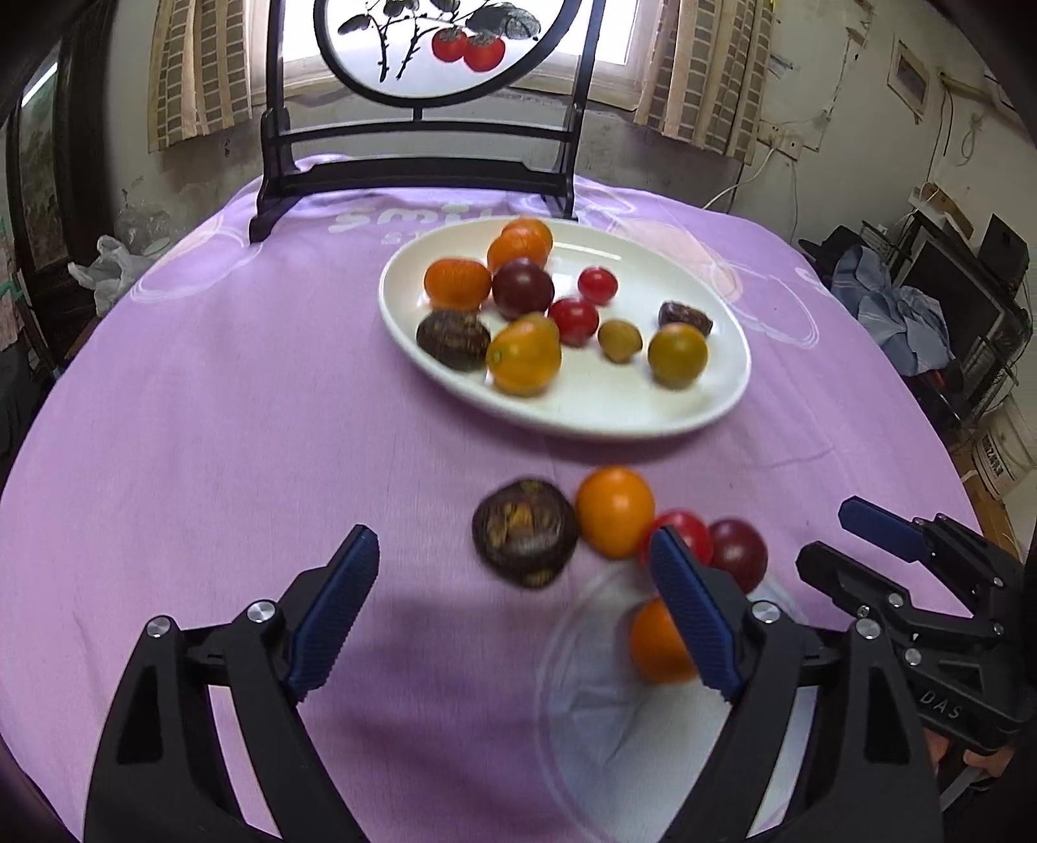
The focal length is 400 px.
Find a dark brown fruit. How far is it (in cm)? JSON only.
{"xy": [525, 531], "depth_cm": 15.1}
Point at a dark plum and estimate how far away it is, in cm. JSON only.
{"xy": [743, 552], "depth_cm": 14.1}
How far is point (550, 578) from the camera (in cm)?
15.0
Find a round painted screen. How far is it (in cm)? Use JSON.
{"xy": [415, 162], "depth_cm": 36.9}
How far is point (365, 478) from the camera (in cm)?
17.9
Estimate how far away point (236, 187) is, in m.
0.78
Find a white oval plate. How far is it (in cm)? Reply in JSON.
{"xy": [648, 403], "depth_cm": 22.8}
